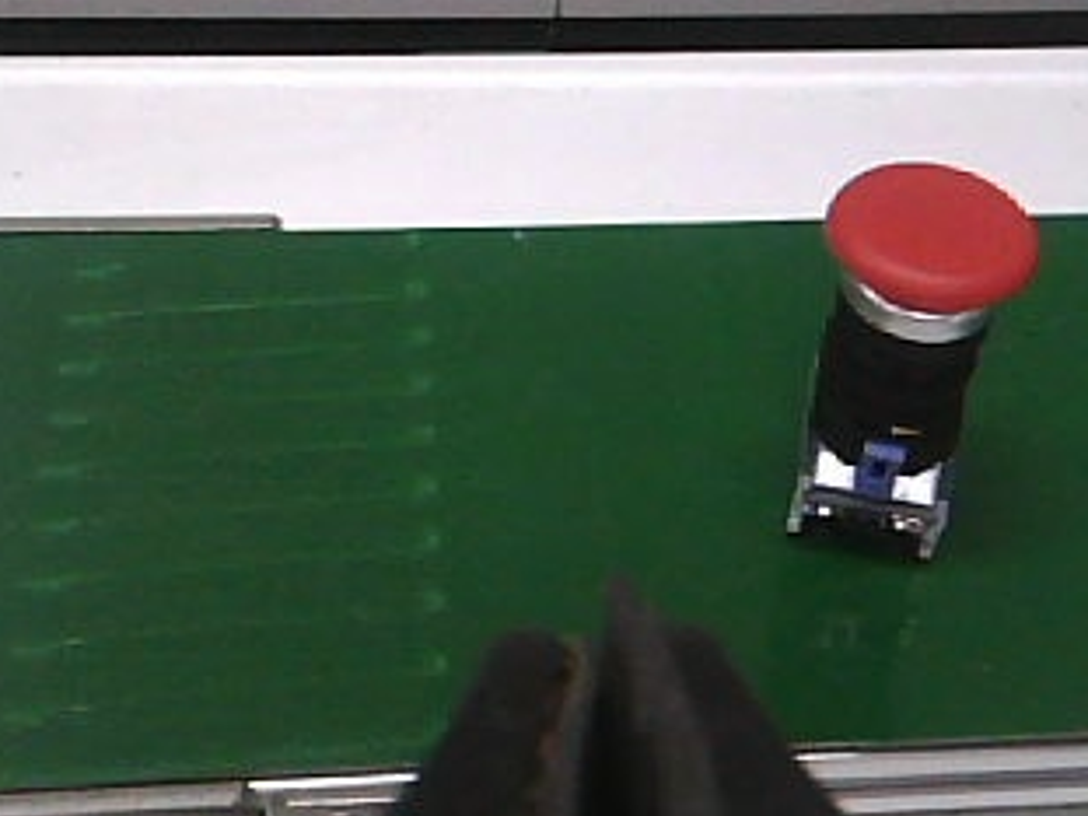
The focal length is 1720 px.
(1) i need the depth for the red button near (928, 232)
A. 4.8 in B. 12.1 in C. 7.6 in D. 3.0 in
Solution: B
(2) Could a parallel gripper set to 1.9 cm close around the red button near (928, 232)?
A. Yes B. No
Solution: B
